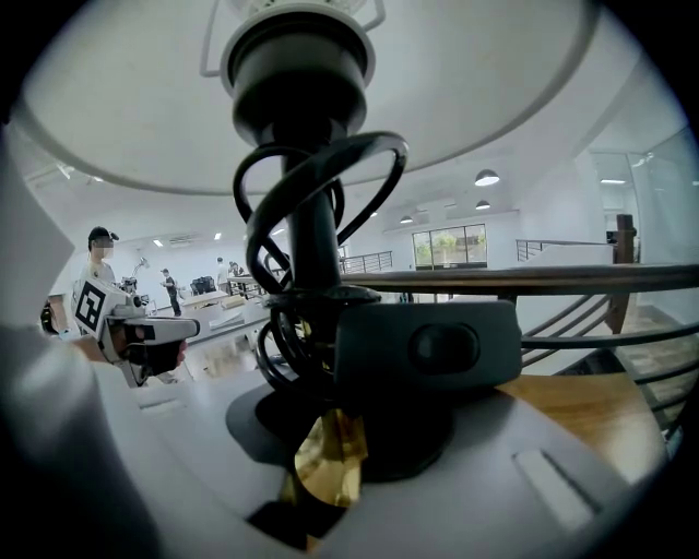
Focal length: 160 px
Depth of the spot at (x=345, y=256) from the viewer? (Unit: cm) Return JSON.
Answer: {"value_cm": 645}
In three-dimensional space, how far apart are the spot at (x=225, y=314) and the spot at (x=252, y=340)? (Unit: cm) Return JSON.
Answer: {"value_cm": 97}
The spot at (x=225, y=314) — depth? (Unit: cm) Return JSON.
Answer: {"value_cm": 128}
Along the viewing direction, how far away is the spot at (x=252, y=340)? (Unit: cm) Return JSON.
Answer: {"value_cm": 205}
